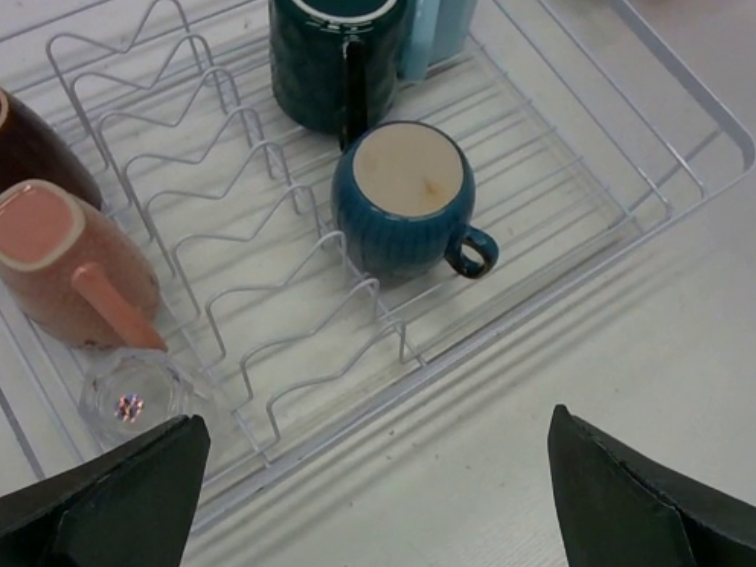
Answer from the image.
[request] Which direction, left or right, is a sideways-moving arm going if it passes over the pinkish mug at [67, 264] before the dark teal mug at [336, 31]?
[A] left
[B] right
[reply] B
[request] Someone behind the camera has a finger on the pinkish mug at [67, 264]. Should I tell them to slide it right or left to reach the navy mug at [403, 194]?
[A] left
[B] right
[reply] B
